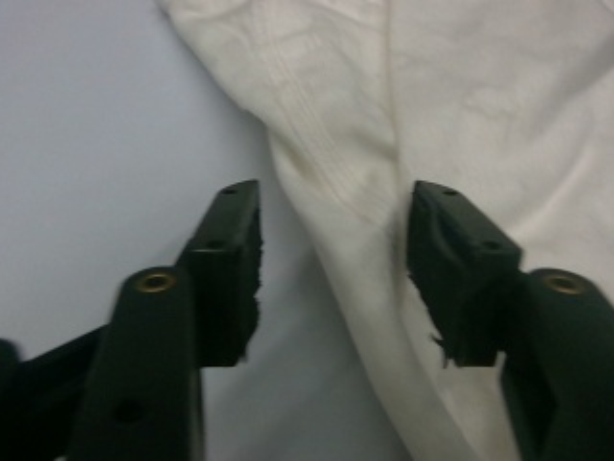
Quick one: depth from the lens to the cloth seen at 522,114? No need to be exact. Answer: It's about 13 centimetres away.
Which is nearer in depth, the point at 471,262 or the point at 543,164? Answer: That would be the point at 471,262.
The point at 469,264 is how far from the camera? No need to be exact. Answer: Around 7 centimetres.
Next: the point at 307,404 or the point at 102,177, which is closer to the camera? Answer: The point at 307,404 is the nearer one.
